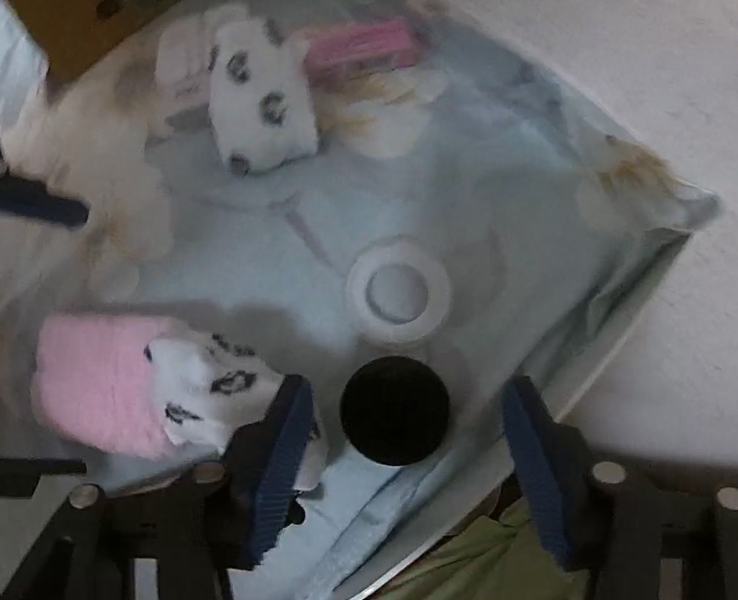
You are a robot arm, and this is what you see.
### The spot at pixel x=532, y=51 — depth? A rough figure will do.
I'd estimate 15 centimeters.

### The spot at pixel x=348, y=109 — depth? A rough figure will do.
I'd estimate 20 centimeters.

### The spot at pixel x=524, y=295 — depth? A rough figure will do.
I'd estimate 17 centimeters.

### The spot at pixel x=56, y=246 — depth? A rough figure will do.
I'd estimate 19 centimeters.

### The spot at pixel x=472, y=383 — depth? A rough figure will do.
I'd estimate 17 centimeters.

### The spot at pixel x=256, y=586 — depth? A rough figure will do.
I'd estimate 15 centimeters.

